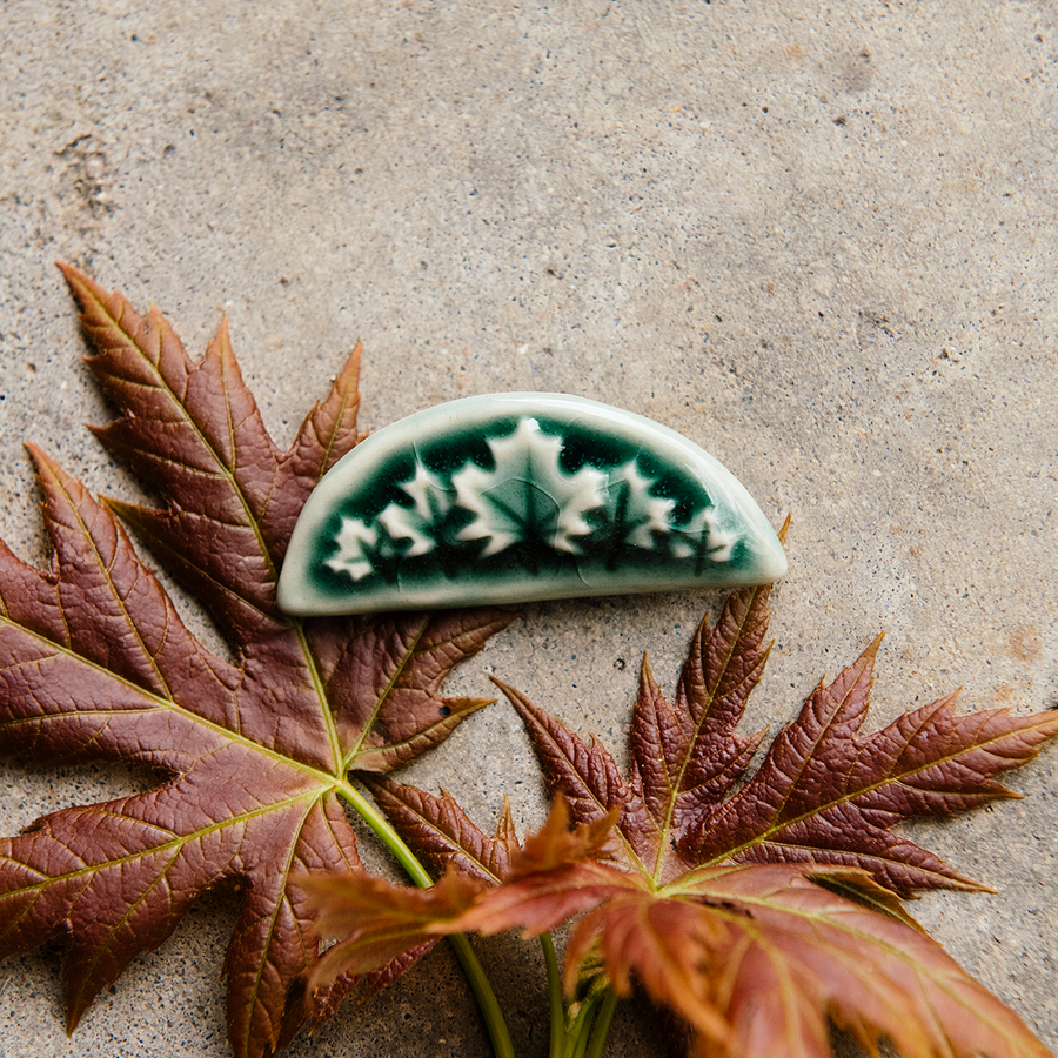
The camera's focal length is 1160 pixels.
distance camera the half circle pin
12.8 centimeters
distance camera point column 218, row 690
12.6 centimeters
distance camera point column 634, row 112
14.0 centimeters
